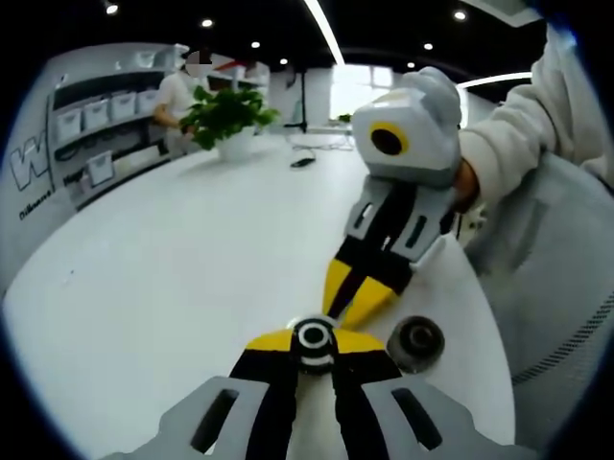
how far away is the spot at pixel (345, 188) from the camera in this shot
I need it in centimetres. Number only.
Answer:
40.6
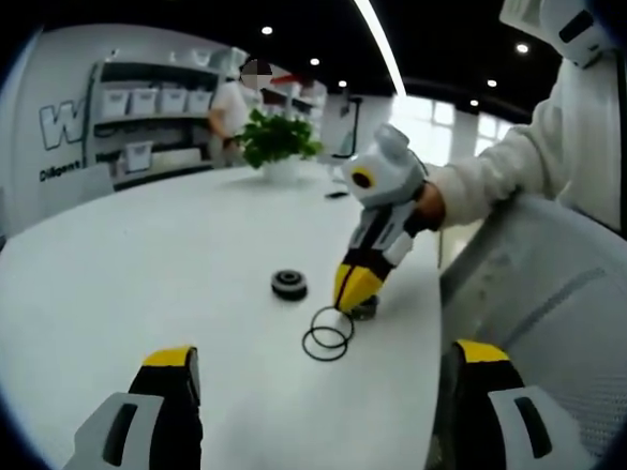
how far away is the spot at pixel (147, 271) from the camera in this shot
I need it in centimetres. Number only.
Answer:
26.7
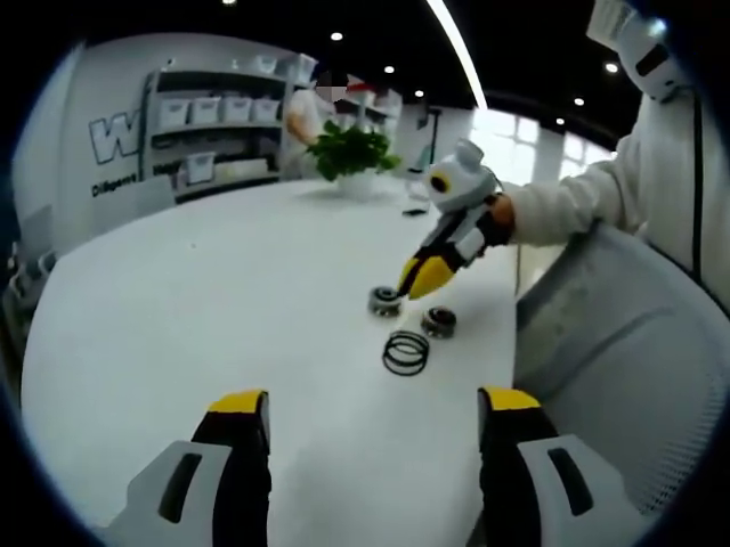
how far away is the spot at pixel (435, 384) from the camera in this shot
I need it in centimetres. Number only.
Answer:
20.5
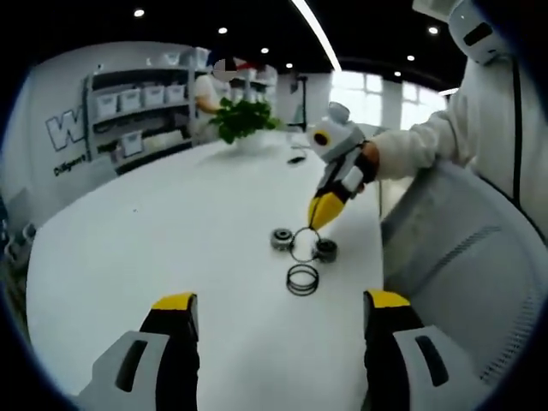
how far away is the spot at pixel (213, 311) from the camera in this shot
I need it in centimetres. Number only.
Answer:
18.9
